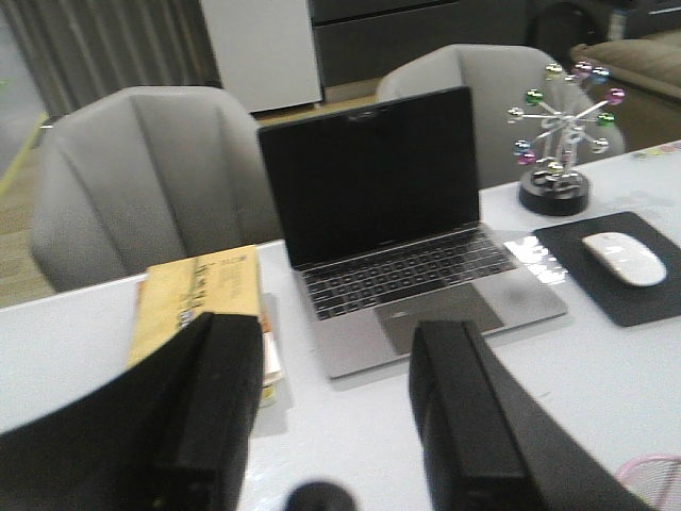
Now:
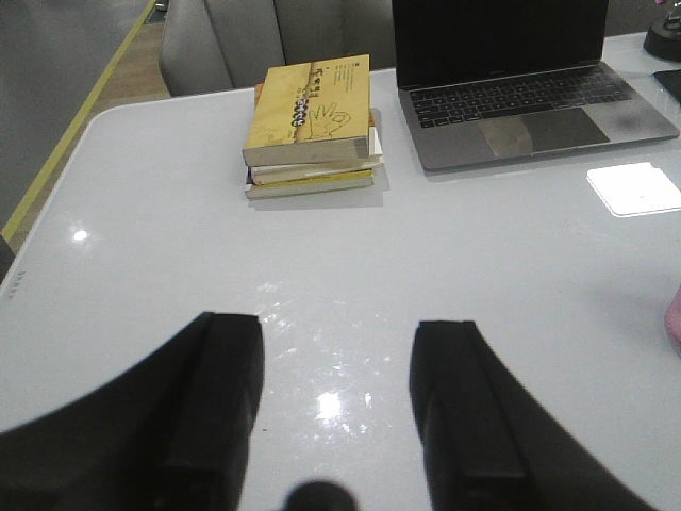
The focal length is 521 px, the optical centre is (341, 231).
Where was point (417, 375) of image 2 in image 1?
on the gripper
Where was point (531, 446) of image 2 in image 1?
on the gripper
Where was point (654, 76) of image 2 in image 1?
[534, 235]
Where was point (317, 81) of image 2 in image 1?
[202, 283]
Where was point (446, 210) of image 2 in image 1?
[353, 433]
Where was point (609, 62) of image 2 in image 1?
[489, 221]
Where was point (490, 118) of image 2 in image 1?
[386, 303]
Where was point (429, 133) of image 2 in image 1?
[328, 327]
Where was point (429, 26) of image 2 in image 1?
[315, 210]
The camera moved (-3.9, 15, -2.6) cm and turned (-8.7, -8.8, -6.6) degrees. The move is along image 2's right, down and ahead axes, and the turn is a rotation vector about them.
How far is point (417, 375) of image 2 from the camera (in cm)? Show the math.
In image 1: it moves with the camera, so can't triangulate
Depth ≈ 10.4 cm
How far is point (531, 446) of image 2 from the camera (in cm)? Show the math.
In image 1: it moves with the camera, so can't triangulate
Depth ≈ 7.5 cm
